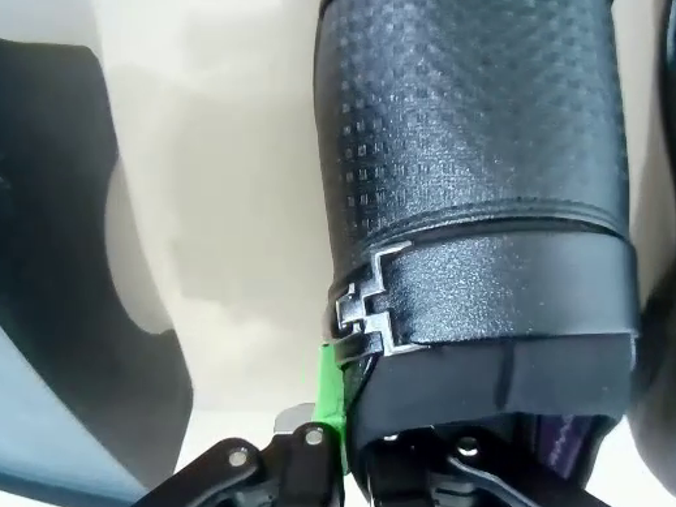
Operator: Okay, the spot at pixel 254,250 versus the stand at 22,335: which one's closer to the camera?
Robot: stand at 22,335
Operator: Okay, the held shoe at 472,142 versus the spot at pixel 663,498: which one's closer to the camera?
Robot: held shoe at 472,142
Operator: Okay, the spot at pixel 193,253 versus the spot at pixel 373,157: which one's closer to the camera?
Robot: spot at pixel 373,157
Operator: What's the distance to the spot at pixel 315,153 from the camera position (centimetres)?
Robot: 16.5
